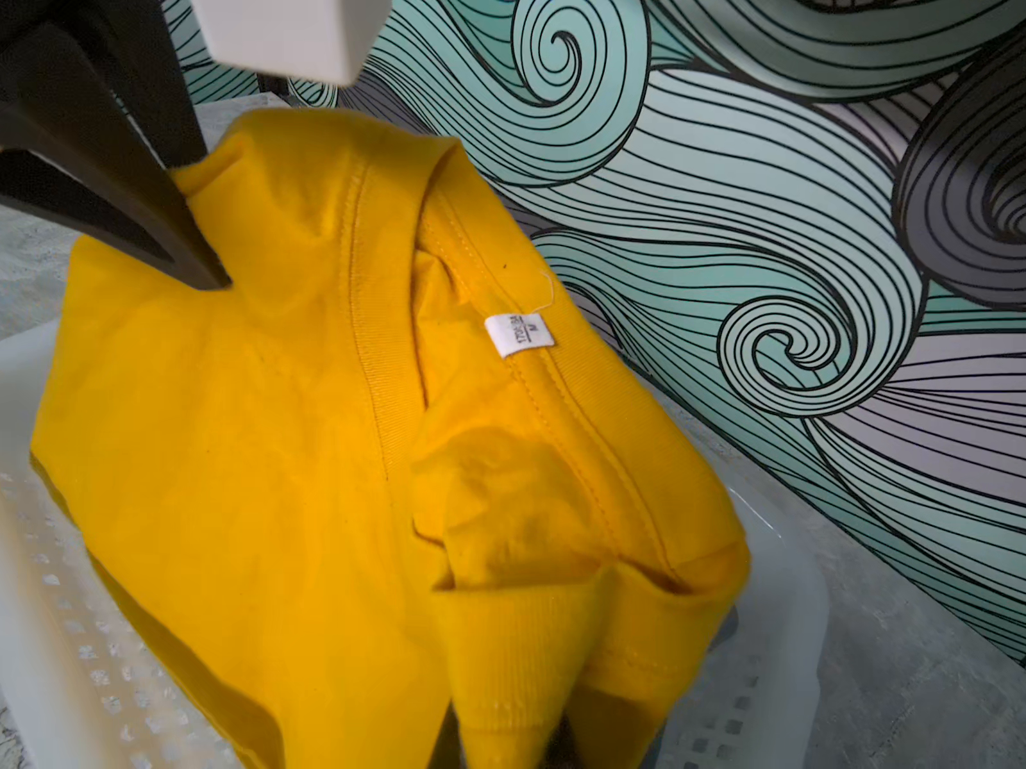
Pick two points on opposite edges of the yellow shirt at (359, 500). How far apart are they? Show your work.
True size ≈ 21.1 cm
Endpoints: (159, 655), (588, 325)
Size in pixels = sqrt((588 - 159)^2 + (655 - 325)^2) = 541 px
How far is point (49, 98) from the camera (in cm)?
10.9
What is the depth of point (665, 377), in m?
0.458
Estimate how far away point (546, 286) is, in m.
0.148
